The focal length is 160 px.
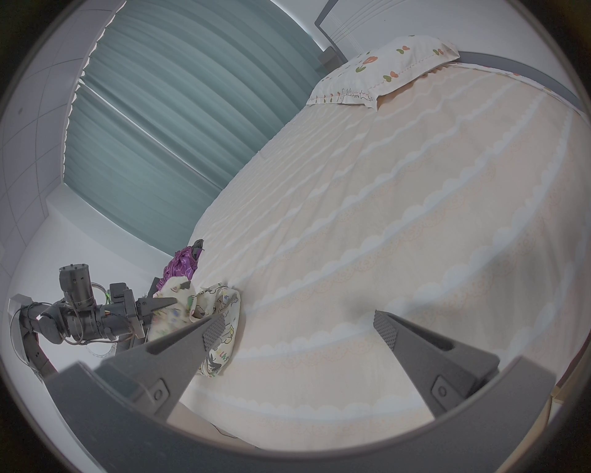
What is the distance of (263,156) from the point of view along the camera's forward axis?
0.874 meters

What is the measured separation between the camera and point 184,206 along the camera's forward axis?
5.559 feet

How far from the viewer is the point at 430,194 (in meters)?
0.141

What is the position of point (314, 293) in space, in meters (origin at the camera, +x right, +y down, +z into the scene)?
(0.023, 0.068, 0.189)

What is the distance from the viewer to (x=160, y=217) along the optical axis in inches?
68.12

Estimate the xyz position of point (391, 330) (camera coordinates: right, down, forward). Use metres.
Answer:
(0.052, 0.050, 0.070)

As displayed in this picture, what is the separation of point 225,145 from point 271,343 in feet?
5.456

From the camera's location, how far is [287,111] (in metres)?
1.201

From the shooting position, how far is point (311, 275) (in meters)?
0.205

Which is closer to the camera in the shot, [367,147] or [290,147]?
[367,147]

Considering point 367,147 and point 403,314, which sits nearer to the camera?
point 403,314

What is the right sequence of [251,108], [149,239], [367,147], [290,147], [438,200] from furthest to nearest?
[149,239] > [251,108] > [290,147] > [367,147] > [438,200]

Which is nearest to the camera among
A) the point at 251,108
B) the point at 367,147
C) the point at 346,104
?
the point at 367,147

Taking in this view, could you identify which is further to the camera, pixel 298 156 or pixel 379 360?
pixel 298 156

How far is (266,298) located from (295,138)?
24.71 inches

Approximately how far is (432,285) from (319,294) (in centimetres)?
11.9

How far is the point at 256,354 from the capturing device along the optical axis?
19.3 cm

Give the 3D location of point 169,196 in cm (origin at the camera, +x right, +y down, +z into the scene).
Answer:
(-150.3, -48.1, 157.1)

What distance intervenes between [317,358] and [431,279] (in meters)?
0.134

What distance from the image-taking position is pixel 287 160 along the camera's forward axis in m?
0.512

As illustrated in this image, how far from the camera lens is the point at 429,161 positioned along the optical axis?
15.6 centimetres

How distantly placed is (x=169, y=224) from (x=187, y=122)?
4.465ft

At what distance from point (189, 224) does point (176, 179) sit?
2.153ft
